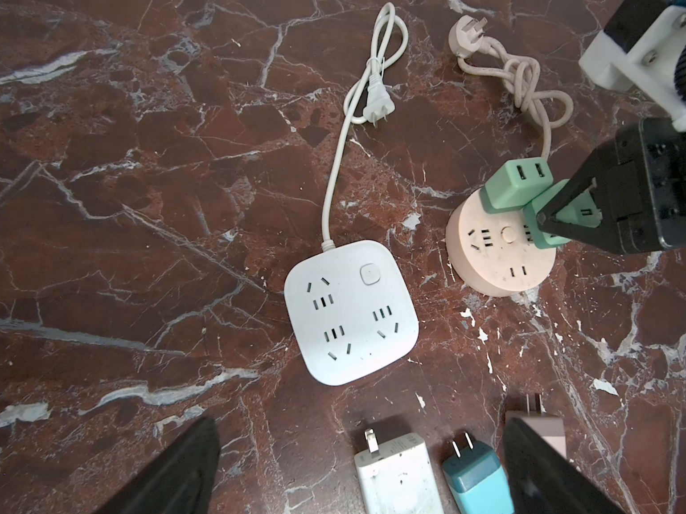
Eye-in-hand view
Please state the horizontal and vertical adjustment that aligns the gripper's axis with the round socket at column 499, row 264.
Go 12.6 cm right and 3.4 cm down.
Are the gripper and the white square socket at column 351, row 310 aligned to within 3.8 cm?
no
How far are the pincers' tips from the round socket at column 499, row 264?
Roughly 22.5 cm.
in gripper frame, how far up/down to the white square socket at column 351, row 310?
Go 5.1 cm down.
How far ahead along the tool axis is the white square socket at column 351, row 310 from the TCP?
14.0 cm more.
